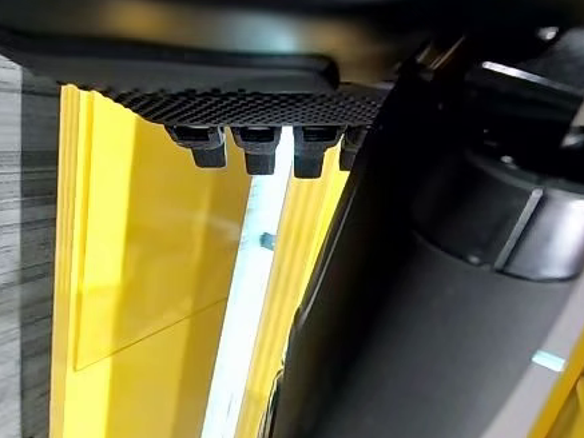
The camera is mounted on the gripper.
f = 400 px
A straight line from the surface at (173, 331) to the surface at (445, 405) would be 92.7 cm long.
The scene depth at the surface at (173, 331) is 91.9 cm.
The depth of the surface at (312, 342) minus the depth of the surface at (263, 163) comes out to -11.2 cm.
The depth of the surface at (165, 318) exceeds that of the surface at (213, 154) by 69.9 cm.
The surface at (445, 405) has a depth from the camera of 6.8 cm.
